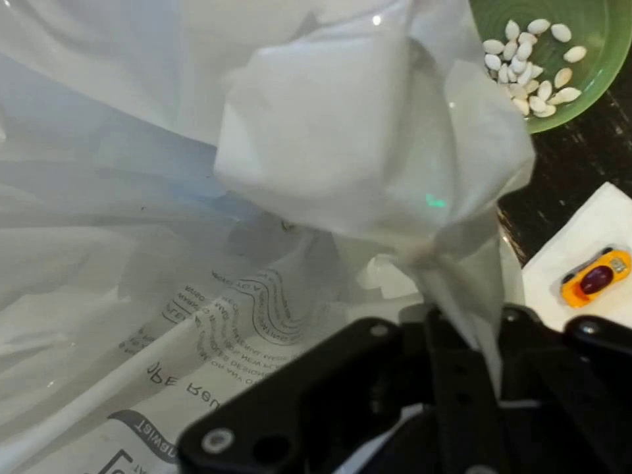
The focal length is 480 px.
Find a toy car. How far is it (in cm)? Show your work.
Position in the image: (607, 268)
Endpoints: (563, 298), (628, 253)
Apparent size = sqrt((628 - 563)^2 + (298 - 253)^2) = 79 px
Actual size ≈ 7.5 cm
Depth = focal length * actual size / apparent size = 480 * 7.5 / 79 = 45.6 cm
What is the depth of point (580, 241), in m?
0.48
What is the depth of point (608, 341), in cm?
11.4
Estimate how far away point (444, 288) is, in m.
0.13
